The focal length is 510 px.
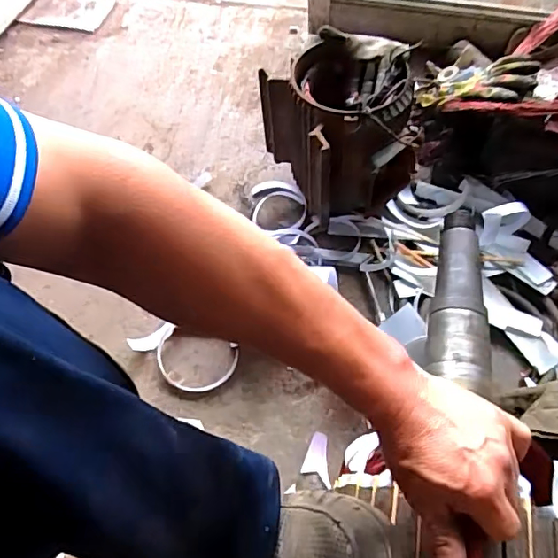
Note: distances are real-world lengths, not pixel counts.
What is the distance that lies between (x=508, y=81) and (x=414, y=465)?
2.088 ft

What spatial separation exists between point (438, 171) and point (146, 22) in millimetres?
808

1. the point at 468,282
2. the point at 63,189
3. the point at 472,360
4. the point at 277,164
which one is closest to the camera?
the point at 63,189

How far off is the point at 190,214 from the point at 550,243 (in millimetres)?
657

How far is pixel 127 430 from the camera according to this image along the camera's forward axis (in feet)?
0.92

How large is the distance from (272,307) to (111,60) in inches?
39.61

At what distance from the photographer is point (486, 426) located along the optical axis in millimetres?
369

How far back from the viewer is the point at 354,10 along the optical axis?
1029mm

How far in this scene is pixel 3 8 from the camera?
1247mm

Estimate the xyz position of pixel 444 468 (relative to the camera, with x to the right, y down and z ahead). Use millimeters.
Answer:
(111, 126, 347)

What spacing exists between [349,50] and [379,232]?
287 millimetres

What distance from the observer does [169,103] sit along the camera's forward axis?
104.8 centimetres

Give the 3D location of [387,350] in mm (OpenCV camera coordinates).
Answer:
(79, 50, 368)

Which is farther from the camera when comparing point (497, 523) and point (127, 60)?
point (127, 60)

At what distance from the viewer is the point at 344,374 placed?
345 mm

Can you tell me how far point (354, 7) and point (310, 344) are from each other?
921 mm

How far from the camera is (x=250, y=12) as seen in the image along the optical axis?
3.770 ft

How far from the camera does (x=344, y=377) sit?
0.35 metres

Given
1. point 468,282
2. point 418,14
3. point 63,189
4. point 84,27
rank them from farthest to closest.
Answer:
point 84,27 > point 418,14 > point 468,282 > point 63,189

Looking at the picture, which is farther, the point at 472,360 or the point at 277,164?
the point at 277,164

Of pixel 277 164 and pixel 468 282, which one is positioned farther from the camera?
pixel 277 164

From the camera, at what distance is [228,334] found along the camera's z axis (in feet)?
1.12

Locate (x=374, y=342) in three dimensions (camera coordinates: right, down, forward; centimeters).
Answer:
(6.8, 4.4, 36.2)
